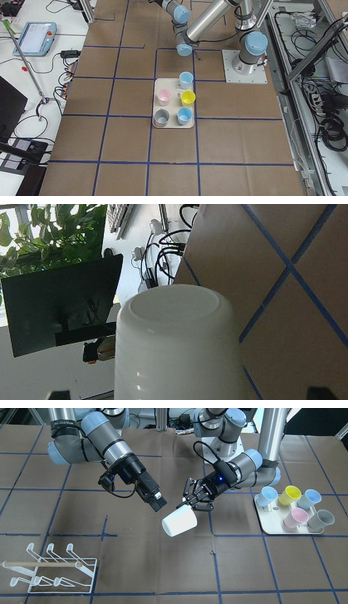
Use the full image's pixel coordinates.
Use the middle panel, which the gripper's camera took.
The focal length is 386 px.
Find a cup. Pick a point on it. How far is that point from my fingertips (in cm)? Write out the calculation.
Where the fingertips would meet: at (186, 397), depth ~ 16.0 cm
Cup: at (177, 374), depth ~ 19.4 cm
Forward = object depth - fingertip depth = 19.4 - 16.0 = 3.4 cm
Right of the fingertips ~ -0.2 cm
Down from the fingertips ~ 0.1 cm
Straight-line distance = sqrt(forward**2 + right**2 + down**2) = sqrt(3.4**2 + (-0.2)**2 + 0.1**2) = 3.4 cm
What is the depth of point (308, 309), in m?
0.521
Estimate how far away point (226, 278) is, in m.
0.699
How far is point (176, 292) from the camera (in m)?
0.233
